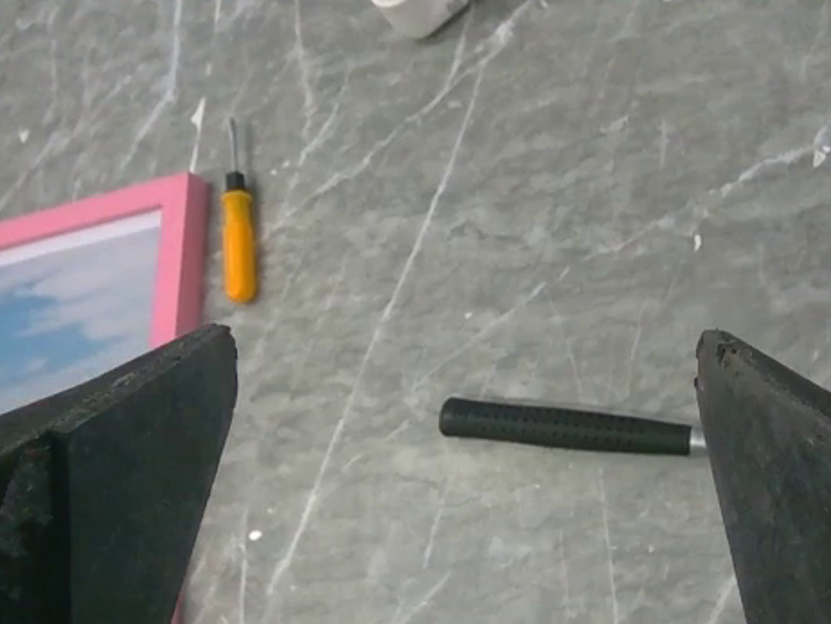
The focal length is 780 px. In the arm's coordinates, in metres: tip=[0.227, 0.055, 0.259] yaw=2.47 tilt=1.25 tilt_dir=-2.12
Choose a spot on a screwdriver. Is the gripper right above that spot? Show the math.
Screwdriver: at (238, 195)
Going straight down, the gripper lands at: (674, 458)
Gap right in the image ≈ -0.263 m
Gap up in the image ≈ 0.173 m
Image right, in the arm's axes = (cos(yaw), sin(yaw)) = (cos(2.47), sin(2.47)) = (-0.783, 0.622)
Image up, in the arm's axes = (-sin(yaw), cos(yaw)) = (-0.622, -0.783)
Move = gap right × image right + gap up × image up = -0.263 × (-0.783, 0.622) + 0.173 × (-0.622, -0.783) = (0.098, -0.299) m
Goal = tip + move = (0.227, 0.055) + (0.098, -0.299) = (0.325, -0.244) m
Length of the move = √(0.098² + (-0.299)²) = 0.315 m
Lined up (within 0.02 m)? 0.315 ≥ 0.02, so no
